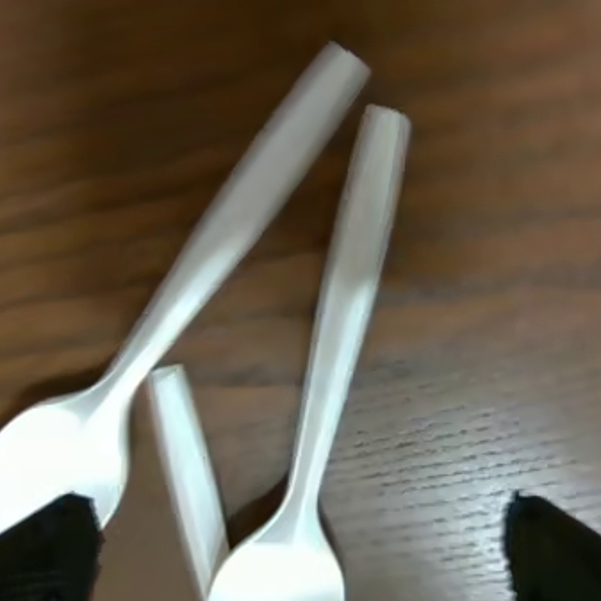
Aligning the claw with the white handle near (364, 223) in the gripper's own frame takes 1.8 centimeters to the right and 3.2 centimeters up.
